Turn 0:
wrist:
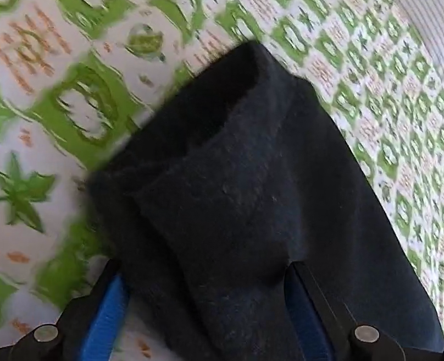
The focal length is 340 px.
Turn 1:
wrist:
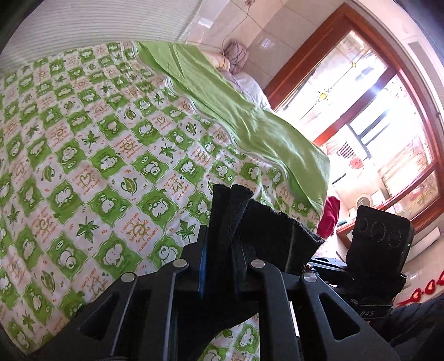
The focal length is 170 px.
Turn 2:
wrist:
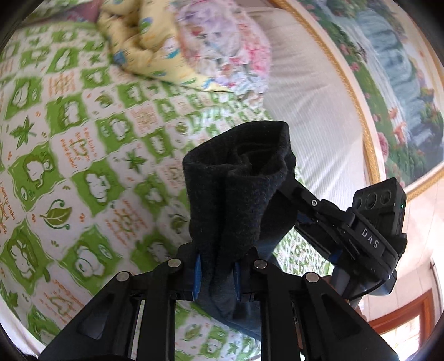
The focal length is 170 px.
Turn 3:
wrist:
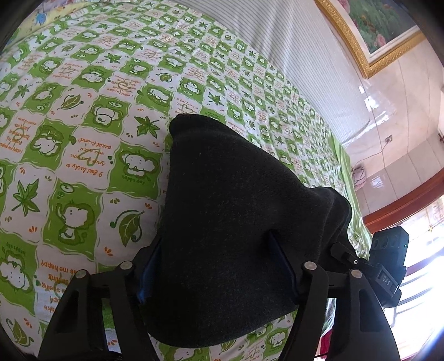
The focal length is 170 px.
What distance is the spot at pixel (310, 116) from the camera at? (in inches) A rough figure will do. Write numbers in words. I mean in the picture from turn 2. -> twenty-two inches
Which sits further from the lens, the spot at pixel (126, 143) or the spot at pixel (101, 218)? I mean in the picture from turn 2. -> the spot at pixel (126, 143)
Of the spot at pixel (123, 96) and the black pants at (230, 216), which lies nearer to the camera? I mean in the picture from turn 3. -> the black pants at (230, 216)
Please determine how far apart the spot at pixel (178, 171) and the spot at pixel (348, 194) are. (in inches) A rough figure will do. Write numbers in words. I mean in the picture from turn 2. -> thirty-one inches
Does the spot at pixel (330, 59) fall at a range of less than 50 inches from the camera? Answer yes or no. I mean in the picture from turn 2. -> yes
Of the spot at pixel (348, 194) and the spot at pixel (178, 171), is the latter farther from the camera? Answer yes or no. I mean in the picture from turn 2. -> no
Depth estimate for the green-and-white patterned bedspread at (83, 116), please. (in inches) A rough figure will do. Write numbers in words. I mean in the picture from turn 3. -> four inches
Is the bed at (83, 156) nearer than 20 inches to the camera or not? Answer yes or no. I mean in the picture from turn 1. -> yes
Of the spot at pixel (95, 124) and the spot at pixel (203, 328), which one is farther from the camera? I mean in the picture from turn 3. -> the spot at pixel (95, 124)
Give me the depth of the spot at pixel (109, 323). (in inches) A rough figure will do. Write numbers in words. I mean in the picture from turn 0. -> four inches
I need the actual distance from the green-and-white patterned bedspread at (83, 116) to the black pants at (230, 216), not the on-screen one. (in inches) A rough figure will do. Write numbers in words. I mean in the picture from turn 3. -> six inches
